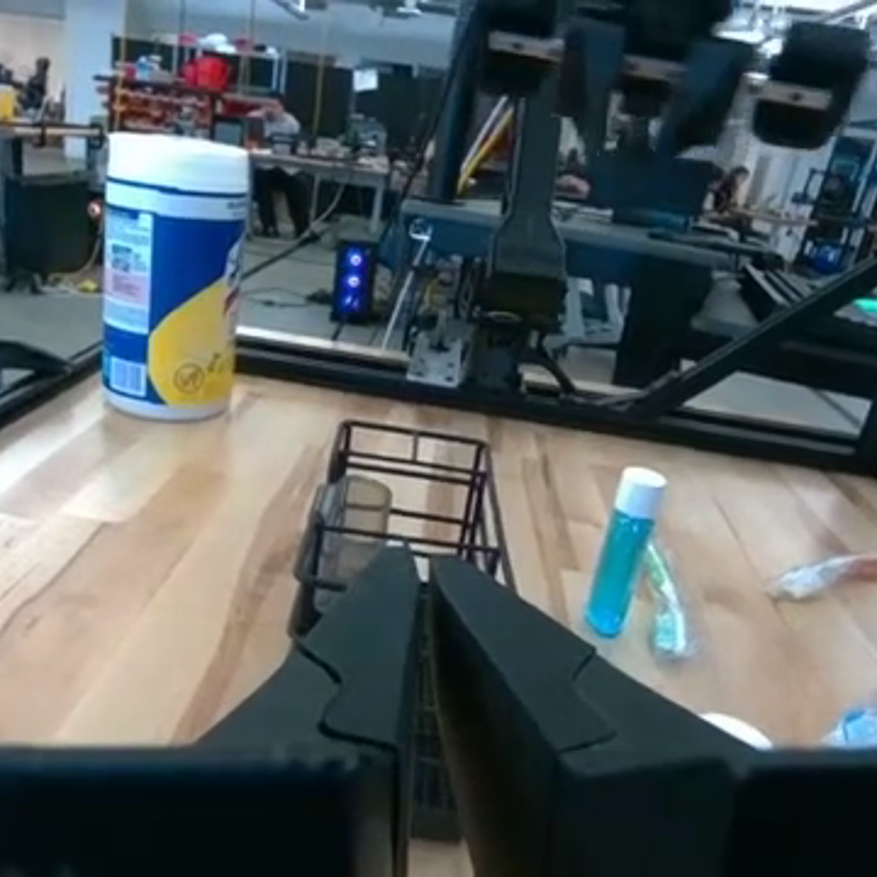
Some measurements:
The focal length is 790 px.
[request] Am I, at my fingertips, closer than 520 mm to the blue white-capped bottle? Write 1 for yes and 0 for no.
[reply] 1
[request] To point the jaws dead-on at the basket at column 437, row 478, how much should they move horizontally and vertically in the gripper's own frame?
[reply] Right 49 mm and down 153 mm
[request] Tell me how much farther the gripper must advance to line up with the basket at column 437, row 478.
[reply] 412 mm
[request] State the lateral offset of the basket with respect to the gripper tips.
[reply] Right 49 mm
